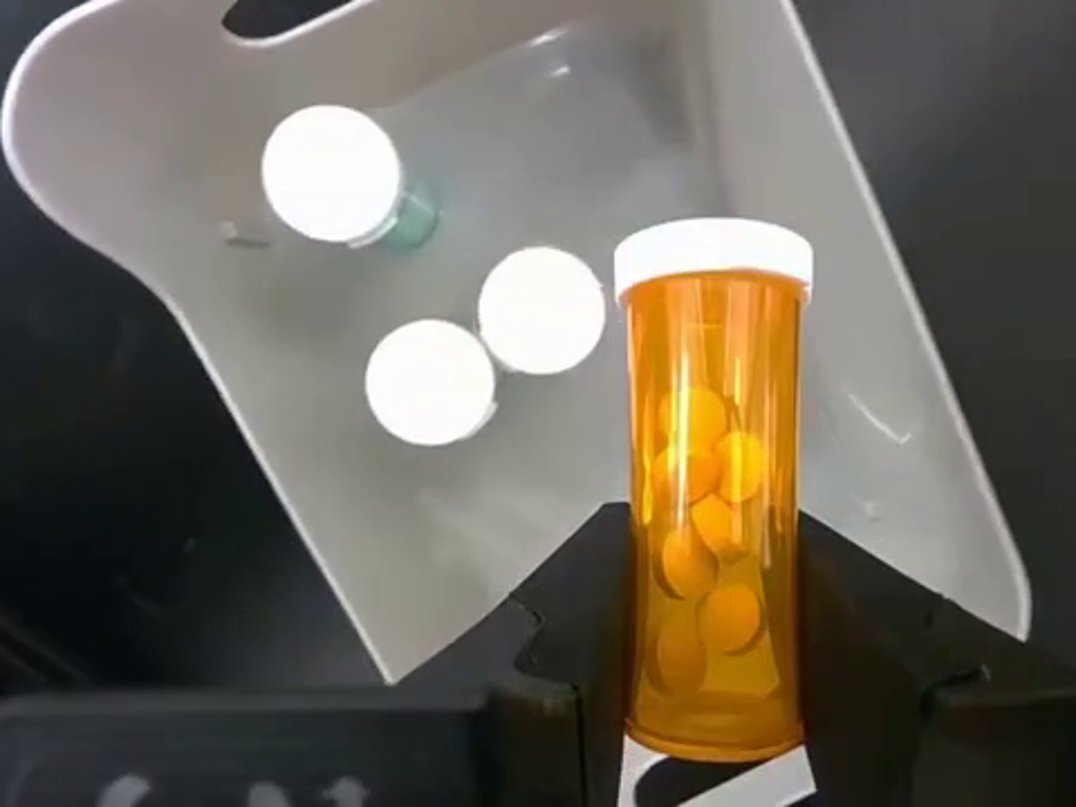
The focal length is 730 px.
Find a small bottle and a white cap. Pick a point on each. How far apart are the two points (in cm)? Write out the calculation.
Small bottle: at (341, 189), depth ≈ 14.1 cm
White cap: at (431, 379), depth ≈ 14.7 cm
Gap in the image plane ≈ 4.0 cm
Depth gap = 14.7 - 14.1 = 0.6 cm
Distance = √(gap in the image plane² + depth gap²) = √(4.0² + 0.6²) = 4.0 cm
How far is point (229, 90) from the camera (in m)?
0.157
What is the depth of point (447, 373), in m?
0.147
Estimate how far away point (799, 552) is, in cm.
8.9
